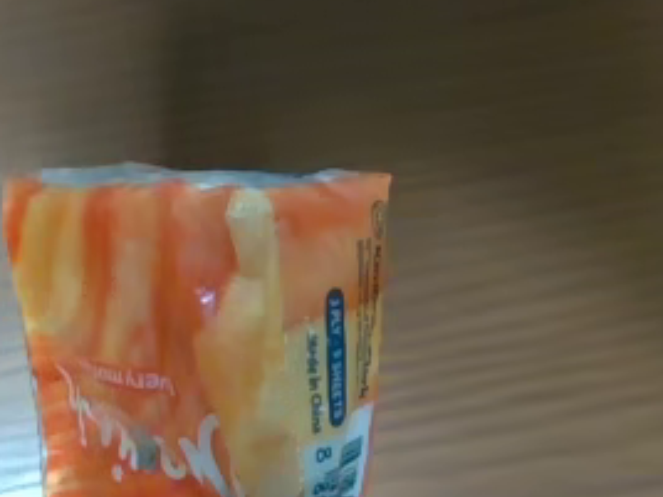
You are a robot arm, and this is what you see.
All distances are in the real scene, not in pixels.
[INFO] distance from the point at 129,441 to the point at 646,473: 17 centimetres
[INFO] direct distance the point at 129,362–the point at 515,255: 14 centimetres
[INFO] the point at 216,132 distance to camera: 19 centimetres
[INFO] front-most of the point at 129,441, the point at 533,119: the point at 129,441
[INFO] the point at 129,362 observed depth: 9 centimetres
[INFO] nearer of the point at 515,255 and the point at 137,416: the point at 137,416
